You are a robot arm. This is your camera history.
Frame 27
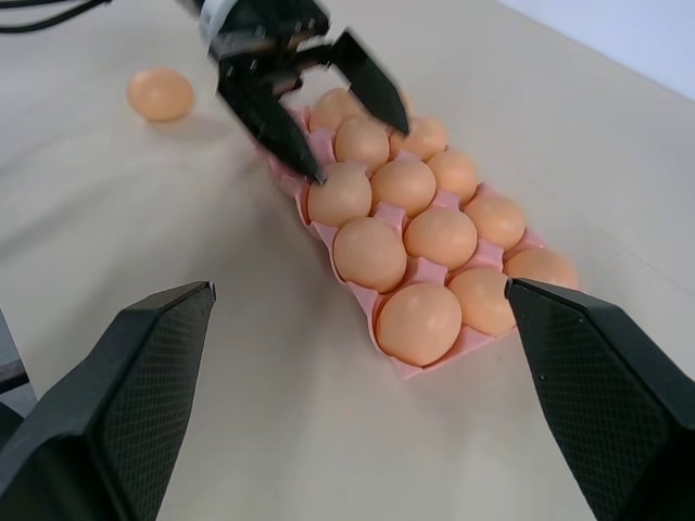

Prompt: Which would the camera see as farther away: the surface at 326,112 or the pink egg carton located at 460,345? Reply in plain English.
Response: Ranking the surface at 326,112 and the pink egg carton located at 460,345 by depth, the farther comes out as the surface at 326,112.

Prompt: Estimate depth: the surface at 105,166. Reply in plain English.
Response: From the viewpoint of this photo, the surface at 105,166 is 308 mm away.

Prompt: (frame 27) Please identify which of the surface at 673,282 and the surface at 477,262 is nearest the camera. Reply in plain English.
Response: Measured from the camera, the closer of the surface at 673,282 and the surface at 477,262 is the surface at 477,262.

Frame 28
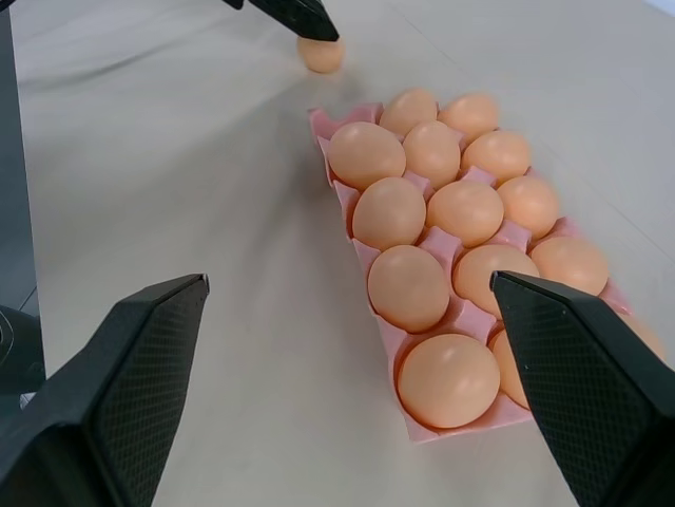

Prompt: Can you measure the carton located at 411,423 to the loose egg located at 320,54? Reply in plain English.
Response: The real-world distance between the carton located at 411,423 and the loose egg located at 320,54 is approximately 309 mm.

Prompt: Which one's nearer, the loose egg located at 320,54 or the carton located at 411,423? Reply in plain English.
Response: Of the loose egg located at 320,54 and the carton located at 411,423, the shallower in depth is the carton.

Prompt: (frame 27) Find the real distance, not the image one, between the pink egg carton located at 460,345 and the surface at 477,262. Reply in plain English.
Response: The Euclidean distance from the pink egg carton located at 460,345 to the surface at 477,262 measures 60 mm.

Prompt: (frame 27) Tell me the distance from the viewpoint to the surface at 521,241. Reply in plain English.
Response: The distance from the camera to the surface at 521,241 comes out to 272 mm.

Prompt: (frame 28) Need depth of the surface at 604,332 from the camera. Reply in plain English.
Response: The image puts the surface at 604,332 at a depth of 67 mm.

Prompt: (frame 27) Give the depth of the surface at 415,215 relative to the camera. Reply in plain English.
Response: The distance from the camera to the surface at 415,215 comes out to 275 mm.

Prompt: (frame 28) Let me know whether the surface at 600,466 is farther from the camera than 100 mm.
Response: no

